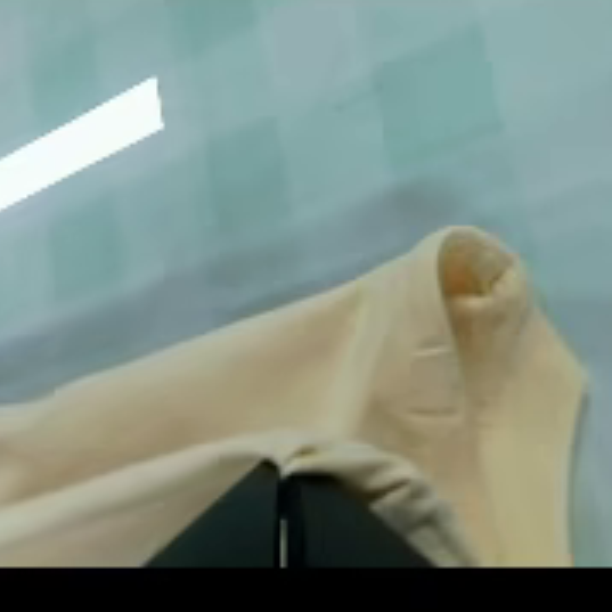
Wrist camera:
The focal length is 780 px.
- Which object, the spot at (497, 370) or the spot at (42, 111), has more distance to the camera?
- the spot at (42, 111)
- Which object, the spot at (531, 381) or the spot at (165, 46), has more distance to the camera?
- the spot at (165, 46)
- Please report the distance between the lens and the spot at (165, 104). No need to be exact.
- 326 mm
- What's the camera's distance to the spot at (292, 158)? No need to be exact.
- 293 mm
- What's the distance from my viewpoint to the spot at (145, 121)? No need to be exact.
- 331 mm
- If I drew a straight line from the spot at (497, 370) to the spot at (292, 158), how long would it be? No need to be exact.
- 111 mm
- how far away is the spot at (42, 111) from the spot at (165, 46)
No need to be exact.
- 72 mm
